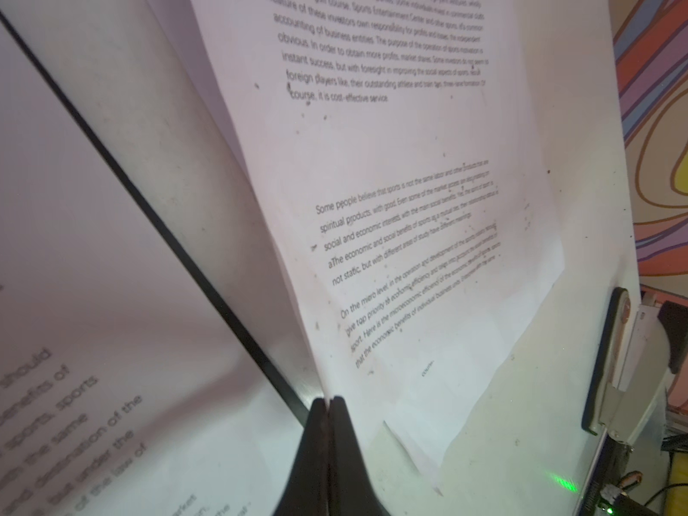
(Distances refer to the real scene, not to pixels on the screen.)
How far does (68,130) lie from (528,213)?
9.99 inches

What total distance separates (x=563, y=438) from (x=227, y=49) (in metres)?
0.393

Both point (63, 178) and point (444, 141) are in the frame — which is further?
point (444, 141)

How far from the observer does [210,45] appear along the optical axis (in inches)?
3.41

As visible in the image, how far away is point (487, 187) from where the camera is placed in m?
0.186

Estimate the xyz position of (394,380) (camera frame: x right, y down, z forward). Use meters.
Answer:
(0.025, 0.057, 0.148)

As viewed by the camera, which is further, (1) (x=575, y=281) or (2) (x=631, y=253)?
(2) (x=631, y=253)

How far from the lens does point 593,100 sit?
0.916 ft

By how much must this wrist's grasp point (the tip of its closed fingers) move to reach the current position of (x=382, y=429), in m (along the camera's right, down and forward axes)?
(0.027, 0.030, 0.052)

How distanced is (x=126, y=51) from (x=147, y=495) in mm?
124

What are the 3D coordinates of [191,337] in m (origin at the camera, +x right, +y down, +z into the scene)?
(-0.050, 0.024, 0.091)

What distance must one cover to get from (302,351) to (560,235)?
0.819ft

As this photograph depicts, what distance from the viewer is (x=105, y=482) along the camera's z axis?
0.262 ft

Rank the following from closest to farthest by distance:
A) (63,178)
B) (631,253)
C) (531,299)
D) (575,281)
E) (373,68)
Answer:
1. (63,178)
2. (373,68)
3. (531,299)
4. (575,281)
5. (631,253)

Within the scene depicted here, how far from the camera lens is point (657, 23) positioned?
0.318m

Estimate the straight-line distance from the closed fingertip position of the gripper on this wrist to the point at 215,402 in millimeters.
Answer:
37

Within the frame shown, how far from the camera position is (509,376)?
0.223 meters

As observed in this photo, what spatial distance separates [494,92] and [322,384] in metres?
0.186

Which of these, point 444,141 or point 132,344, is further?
point 444,141

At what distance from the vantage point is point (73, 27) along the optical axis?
6.8 cm

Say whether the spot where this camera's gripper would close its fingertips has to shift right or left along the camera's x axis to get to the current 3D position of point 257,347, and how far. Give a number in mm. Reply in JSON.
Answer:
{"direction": "left", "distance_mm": 24}

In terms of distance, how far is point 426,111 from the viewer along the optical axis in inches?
5.79

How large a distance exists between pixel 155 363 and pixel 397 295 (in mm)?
103

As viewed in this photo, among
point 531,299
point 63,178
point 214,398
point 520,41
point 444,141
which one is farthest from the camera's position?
point 531,299

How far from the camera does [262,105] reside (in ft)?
0.318

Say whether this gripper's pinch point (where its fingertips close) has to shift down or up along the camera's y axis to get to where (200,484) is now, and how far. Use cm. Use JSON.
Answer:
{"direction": "down", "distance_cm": 2.3}

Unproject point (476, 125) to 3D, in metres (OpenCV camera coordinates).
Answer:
(0.076, -0.072, 0.174)
